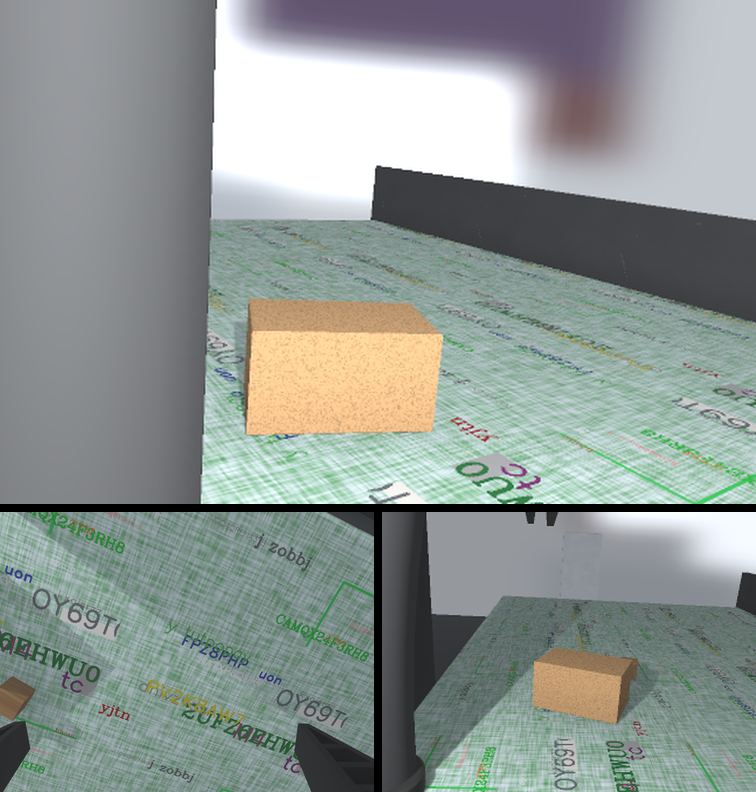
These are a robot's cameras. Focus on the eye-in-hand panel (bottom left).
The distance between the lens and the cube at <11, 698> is 36.1 cm.
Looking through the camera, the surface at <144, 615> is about 36.6 cm away.
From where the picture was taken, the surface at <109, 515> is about 33.1 cm away.
